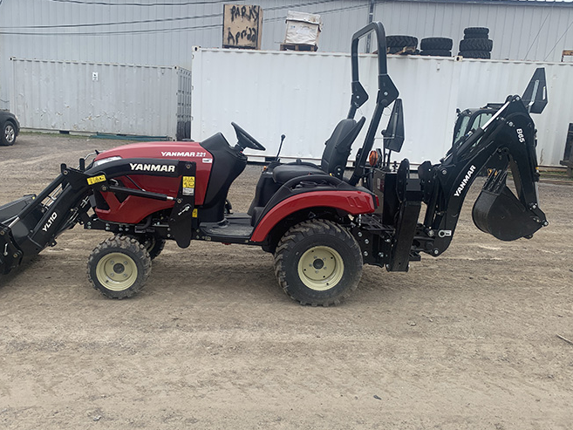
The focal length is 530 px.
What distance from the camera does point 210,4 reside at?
19.9m

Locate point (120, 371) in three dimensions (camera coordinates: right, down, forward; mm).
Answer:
(-1000, 946, 3145)

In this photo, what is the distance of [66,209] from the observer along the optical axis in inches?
159

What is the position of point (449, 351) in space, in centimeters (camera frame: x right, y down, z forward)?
(110, 93, 362)

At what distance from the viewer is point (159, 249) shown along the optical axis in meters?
4.98

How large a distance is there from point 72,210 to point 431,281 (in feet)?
10.8

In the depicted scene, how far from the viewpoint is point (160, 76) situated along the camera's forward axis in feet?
60.0

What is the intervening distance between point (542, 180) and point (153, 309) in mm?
10649

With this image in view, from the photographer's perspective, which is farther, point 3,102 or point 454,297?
point 3,102

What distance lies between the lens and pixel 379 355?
11.5 feet

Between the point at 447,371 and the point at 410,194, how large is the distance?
1.59m

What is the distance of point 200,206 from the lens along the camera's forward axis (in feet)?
14.4

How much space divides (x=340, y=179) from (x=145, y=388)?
236 centimetres

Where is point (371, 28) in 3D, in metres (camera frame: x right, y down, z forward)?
(0.70, -1.52, 4.31)

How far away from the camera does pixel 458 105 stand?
1376cm

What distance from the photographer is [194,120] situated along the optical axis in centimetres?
1172

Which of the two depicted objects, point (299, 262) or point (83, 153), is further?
point (83, 153)

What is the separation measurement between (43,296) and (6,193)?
4916mm

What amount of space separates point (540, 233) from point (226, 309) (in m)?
4.94

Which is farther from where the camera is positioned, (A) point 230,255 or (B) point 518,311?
(A) point 230,255

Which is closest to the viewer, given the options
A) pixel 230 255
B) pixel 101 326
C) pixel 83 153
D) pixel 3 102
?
pixel 101 326

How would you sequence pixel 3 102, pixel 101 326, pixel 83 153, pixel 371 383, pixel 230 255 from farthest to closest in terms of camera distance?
pixel 3 102 > pixel 83 153 > pixel 230 255 > pixel 101 326 > pixel 371 383

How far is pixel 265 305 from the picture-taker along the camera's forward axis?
4267 mm
